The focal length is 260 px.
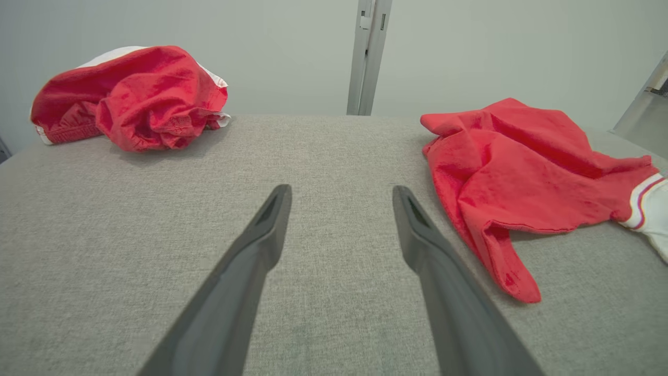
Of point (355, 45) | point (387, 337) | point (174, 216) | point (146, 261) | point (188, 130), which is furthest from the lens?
point (355, 45)

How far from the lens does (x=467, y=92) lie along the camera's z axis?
75.2cm

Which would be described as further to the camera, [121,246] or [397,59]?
[397,59]

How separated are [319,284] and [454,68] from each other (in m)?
0.74

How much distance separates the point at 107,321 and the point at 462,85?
0.86 metres

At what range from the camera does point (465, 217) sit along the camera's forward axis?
20.9 cm

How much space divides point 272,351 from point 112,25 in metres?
0.74

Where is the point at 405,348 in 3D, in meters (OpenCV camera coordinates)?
(0.043, 0.102, 0.151)

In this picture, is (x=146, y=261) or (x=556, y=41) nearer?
(x=146, y=261)

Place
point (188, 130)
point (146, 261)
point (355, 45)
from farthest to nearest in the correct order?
point (355, 45)
point (188, 130)
point (146, 261)

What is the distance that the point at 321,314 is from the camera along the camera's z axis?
0.530 feet

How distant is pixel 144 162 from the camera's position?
0.27 metres

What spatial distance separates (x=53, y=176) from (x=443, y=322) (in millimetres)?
368

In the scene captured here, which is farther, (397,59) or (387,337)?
(397,59)

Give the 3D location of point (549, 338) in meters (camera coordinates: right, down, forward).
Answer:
(0.144, 0.107, 0.161)

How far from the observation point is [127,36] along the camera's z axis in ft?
1.82

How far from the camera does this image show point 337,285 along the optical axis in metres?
0.18

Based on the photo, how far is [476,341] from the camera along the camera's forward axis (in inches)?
2.06

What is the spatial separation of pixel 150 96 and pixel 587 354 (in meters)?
0.43

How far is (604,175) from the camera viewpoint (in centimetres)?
29.4

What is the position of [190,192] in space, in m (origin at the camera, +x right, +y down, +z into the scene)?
(-0.133, 0.013, 0.235)

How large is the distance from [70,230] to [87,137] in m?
0.18

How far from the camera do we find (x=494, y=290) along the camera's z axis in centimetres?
18.3
